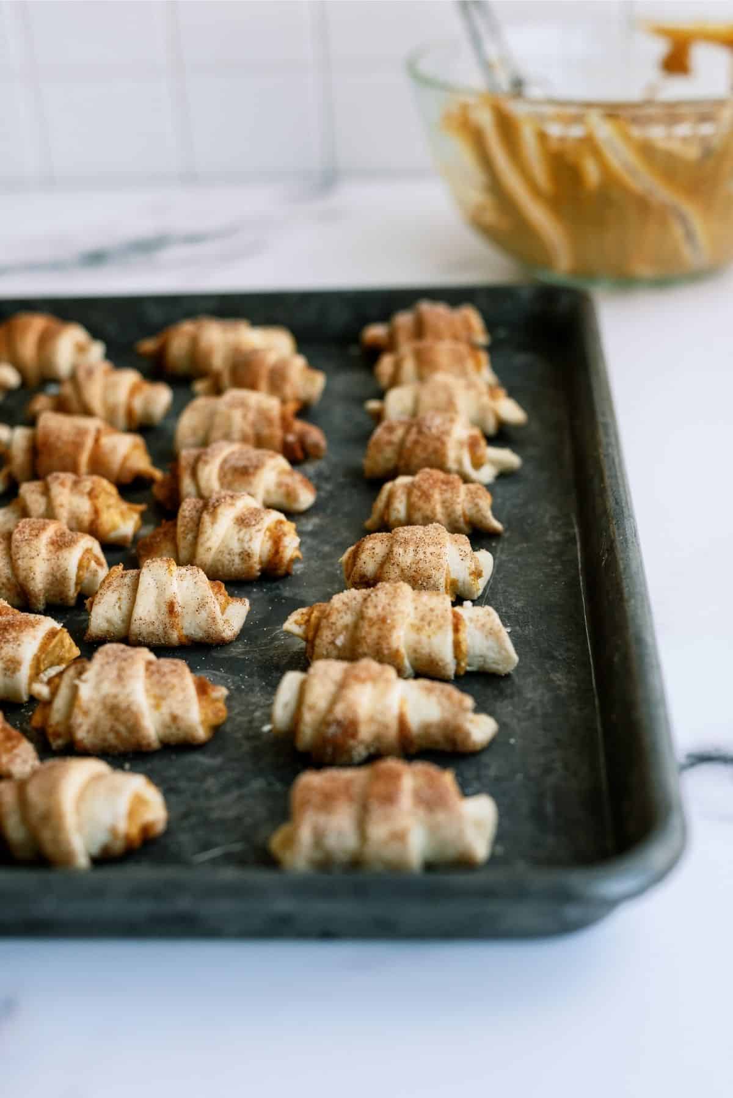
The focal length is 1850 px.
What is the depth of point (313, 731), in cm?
64.6
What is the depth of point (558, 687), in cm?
68.9
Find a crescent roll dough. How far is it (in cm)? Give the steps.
Position in the image: (405, 631)
Endpoints: (289, 618), (511, 645)
Size in pixels = sqrt((511 - 289)^2 + (645 - 618)^2) = 224 px
Physical size ≈ 8.3 cm
Distance from the camera = focal length * physical size / size in pixels = 1850 * 8.3 / 224 = 68.5 cm
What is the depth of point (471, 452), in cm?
82.4
